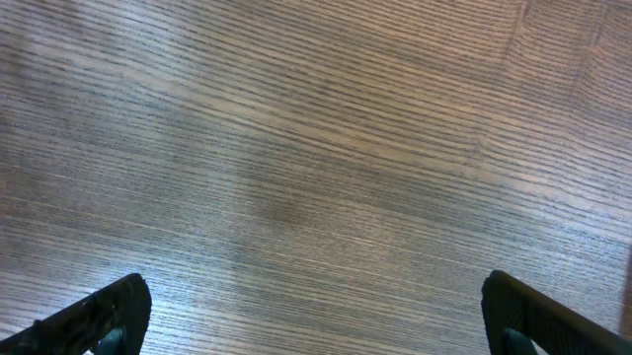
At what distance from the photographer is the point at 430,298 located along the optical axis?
6.16 inches

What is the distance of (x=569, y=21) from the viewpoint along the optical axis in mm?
146

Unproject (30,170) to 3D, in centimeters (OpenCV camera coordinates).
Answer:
(-13.0, -0.4, 14.4)

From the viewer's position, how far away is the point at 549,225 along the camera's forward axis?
155 mm

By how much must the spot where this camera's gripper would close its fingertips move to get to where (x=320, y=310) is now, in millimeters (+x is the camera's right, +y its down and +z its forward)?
(3, 30, 60)

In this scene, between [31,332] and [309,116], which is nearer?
[31,332]

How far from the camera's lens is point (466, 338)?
159mm

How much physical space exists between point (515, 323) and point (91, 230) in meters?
0.17

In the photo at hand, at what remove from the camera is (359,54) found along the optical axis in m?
0.14

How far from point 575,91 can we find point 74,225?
24.2cm

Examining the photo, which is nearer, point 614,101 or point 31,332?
point 31,332

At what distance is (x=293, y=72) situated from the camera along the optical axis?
144 mm

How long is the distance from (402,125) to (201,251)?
0.363 feet

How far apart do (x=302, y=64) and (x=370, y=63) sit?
0.03 metres

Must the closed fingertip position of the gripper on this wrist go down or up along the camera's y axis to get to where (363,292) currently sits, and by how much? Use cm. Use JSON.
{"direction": "down", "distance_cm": 2.2}

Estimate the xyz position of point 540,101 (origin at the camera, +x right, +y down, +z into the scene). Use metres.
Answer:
(0.105, -0.036, 0.149)

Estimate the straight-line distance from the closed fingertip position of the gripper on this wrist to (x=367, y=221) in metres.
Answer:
0.06

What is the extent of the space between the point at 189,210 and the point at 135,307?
2.58 inches

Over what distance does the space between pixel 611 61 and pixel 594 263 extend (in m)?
0.10

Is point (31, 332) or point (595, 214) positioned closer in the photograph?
point (31, 332)

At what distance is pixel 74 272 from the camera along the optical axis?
149mm

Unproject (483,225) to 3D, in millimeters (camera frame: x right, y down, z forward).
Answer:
(80, 23, 154)

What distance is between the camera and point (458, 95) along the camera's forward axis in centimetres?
14.8

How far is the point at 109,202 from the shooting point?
147 mm

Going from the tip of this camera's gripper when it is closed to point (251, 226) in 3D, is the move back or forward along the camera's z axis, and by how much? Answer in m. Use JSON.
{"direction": "forward", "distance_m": 0.055}
